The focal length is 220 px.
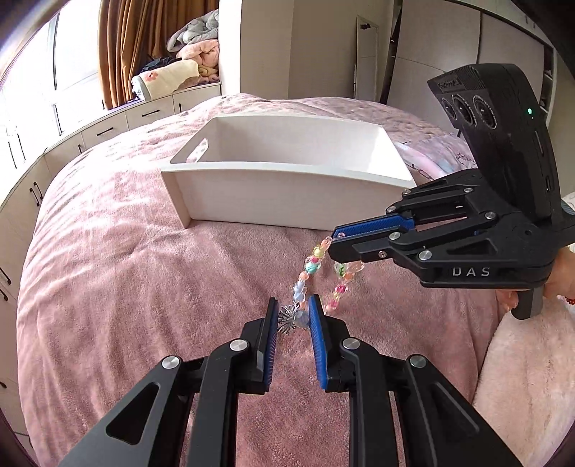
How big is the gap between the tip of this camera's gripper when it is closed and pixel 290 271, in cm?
11.9

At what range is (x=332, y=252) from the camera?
15.2 cm

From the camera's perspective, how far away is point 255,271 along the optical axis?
0.245m

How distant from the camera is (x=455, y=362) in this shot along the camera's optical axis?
171 millimetres

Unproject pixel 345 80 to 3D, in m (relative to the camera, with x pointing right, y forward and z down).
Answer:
(0.521, 1.571, -1.560)

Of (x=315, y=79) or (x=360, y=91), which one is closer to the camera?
(x=315, y=79)

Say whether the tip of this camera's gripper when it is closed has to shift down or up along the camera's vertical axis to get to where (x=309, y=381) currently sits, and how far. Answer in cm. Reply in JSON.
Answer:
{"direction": "down", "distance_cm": 8.4}

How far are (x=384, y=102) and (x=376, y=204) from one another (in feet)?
8.537

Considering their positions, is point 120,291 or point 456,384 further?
point 120,291

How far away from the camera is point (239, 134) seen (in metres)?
0.341

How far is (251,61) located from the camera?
3.257 ft

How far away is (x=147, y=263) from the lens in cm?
23.0

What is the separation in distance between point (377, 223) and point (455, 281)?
0.072 m

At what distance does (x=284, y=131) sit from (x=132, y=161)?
1.149ft

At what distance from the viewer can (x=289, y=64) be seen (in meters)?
1.134

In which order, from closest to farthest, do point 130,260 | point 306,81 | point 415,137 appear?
point 130,260 → point 415,137 → point 306,81

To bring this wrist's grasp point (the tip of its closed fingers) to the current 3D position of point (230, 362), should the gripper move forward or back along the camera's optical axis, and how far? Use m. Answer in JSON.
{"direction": "back", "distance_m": 0.062}

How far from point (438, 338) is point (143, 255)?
0.372 metres

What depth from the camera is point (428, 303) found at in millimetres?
220

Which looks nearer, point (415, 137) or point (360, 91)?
point (415, 137)

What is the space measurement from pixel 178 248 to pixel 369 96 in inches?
96.52

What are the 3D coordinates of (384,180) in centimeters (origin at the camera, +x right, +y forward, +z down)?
(9.7, 20.3, -6.8)

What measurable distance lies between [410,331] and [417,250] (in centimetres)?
14.5

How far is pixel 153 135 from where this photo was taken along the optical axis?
47.9cm

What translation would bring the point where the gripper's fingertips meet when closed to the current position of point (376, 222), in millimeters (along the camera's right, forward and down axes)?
(61, 13, -52)

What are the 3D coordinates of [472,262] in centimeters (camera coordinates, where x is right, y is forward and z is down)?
(8.1, 7.3, 0.6)

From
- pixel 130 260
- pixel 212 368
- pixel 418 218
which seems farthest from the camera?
pixel 130 260
